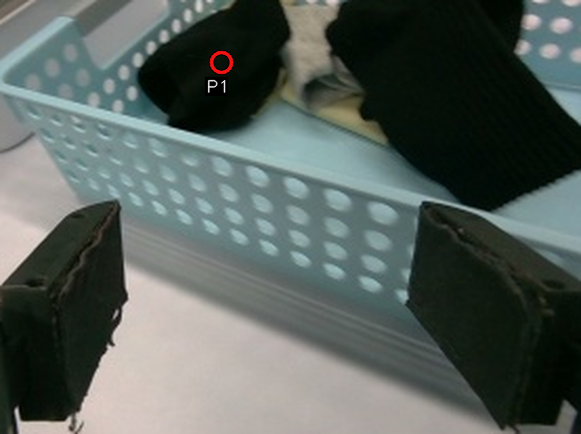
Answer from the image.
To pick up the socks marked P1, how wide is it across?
92 mm.
